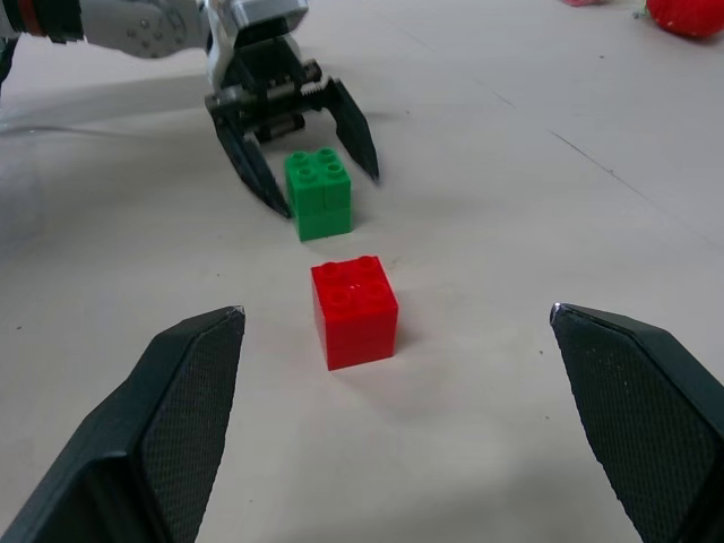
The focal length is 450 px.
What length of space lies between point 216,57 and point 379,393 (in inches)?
8.57

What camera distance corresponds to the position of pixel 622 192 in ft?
0.893

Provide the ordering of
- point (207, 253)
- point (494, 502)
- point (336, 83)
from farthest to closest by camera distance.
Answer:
point (336, 83) → point (207, 253) → point (494, 502)

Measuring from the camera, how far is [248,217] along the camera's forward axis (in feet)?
0.819

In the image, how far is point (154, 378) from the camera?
6.6 cm

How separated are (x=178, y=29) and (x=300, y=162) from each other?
14.4 cm

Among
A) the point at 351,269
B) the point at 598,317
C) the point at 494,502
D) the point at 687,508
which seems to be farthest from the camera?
the point at 351,269

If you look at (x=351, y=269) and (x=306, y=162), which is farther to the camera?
(x=306, y=162)

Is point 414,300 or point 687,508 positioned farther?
point 414,300

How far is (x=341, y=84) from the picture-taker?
288 mm

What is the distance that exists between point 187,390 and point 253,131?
0.809 feet

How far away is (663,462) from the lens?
0.217ft

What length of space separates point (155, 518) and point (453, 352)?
0.488 ft

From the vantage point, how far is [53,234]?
0.792 feet

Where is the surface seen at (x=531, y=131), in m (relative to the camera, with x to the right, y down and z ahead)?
(0.125, -0.100, 0.316)

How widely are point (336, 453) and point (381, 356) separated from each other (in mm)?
44

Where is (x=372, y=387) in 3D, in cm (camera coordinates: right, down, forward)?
(0.7, 4.7, 18.1)

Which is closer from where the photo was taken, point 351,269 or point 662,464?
point 662,464

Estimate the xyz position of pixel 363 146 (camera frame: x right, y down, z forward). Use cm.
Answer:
(0.5, -7.7, 27.5)

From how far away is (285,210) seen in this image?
25.0cm

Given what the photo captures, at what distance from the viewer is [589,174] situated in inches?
11.15

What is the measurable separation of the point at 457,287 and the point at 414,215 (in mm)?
56

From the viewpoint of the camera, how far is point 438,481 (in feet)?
0.505
